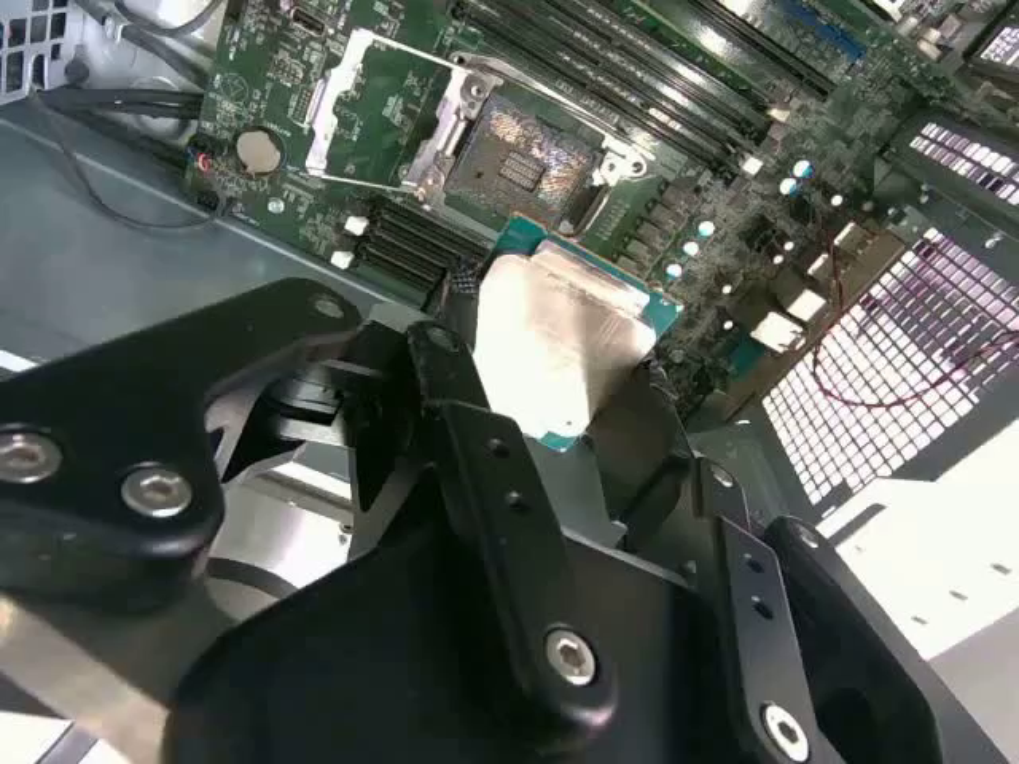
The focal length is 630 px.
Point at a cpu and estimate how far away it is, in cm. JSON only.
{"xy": [550, 343], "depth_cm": 14.5}
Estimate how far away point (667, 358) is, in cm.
36.1
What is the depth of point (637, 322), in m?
0.15
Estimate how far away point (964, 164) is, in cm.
24.0
